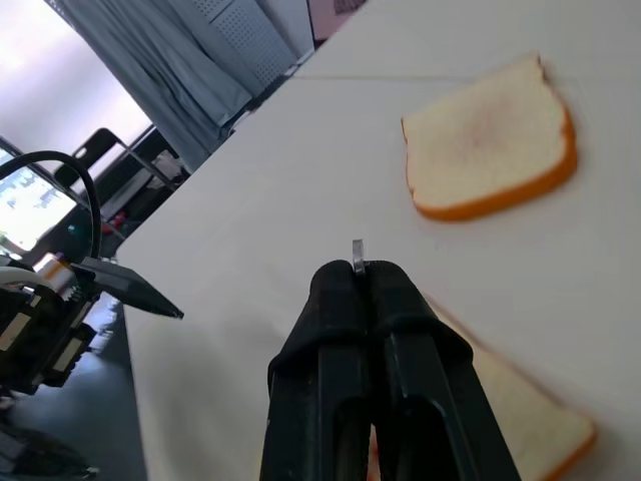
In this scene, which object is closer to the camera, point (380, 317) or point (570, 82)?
point (380, 317)

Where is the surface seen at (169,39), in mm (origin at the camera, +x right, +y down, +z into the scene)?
(-486, -672, 1302)

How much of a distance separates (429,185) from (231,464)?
214mm

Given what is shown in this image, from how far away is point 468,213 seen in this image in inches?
9.39

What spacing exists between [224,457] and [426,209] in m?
0.20

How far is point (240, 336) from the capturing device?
30.5cm

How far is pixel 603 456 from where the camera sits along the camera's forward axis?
141 millimetres

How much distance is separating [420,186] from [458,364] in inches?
8.57

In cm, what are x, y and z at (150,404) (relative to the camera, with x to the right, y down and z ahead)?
(-13.4, 13.3, 31.8)

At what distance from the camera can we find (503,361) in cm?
18.2

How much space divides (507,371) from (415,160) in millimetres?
166

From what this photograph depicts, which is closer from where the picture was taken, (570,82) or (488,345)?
(488,345)

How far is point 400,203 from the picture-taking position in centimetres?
29.4

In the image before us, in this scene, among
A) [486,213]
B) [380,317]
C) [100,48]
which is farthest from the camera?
[100,48]

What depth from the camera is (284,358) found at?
6.4 centimetres

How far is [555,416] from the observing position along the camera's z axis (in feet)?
0.50

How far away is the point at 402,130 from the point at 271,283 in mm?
178

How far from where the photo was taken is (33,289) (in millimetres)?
204

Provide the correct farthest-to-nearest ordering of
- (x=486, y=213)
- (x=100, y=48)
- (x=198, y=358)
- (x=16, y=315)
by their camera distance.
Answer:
(x=100, y=48), (x=198, y=358), (x=486, y=213), (x=16, y=315)

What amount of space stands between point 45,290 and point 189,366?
5.69 inches

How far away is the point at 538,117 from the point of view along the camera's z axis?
0.25m

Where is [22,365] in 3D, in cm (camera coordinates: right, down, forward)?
(-15.5, 6.6, 20.6)

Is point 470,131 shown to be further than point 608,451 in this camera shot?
Yes
